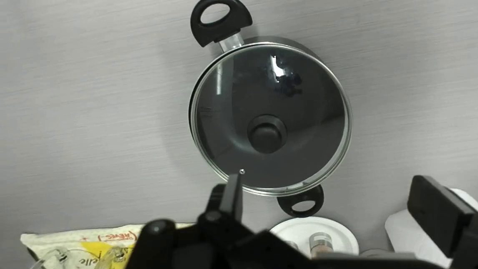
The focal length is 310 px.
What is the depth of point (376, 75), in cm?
52.9
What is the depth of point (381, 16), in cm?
48.3
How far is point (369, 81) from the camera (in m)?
0.54
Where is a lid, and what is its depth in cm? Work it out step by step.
Pixel: (269, 109)
Endpoints: (199, 80), (343, 156)
Apparent span = sqrt((343 - 199)^2 + (156 - 80)^2) = 163 px
Physical span ≈ 24.5 cm
Distance from the camera = focal length * physical span / apparent span = 310 * 24.5 / 163 = 46.6 cm
